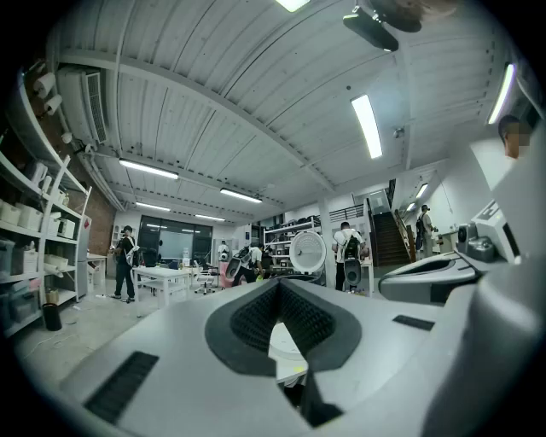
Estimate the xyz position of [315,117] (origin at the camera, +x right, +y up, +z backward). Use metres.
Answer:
(0.561, 1.447, -1.549)

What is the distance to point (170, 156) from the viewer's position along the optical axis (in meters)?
2.003

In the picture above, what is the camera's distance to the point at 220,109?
1.213 metres

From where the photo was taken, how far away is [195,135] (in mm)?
1698

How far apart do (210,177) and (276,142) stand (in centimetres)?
193.0

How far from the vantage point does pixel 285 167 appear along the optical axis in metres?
2.744

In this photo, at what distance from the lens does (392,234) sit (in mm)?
4543

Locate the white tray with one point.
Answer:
(285, 350)

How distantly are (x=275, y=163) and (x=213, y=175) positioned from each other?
4.931 feet

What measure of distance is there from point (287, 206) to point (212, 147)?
3146mm

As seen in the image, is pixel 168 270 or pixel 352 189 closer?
pixel 168 270

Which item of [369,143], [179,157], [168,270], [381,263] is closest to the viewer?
[369,143]

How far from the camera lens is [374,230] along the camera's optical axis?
16.572 feet

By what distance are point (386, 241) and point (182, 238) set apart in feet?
28.909

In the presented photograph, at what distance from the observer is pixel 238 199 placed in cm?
417.8

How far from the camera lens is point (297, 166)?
8.886 feet

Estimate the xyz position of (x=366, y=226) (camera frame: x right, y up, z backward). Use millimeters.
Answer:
(3900, -411, -4922)
